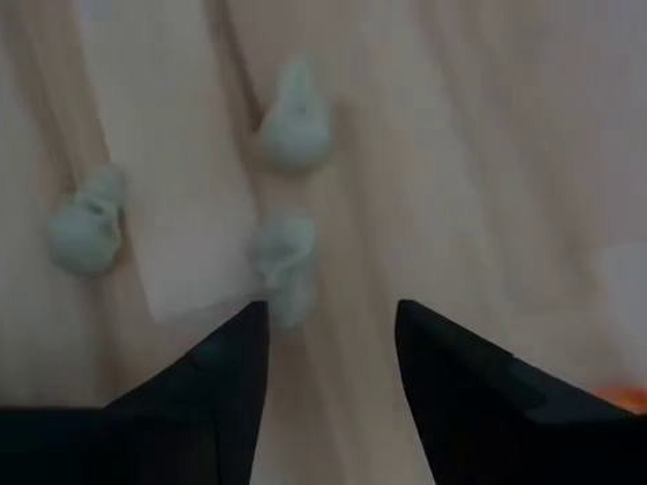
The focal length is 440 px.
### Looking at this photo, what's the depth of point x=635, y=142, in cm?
15.1 centimeters.

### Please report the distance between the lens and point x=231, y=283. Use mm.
144 millimeters.

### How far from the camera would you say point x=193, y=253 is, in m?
0.145 meters.

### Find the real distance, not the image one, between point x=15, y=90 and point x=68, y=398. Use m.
0.111 meters.

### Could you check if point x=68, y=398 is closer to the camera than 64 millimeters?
Nope.

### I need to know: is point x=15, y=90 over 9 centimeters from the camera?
Yep.

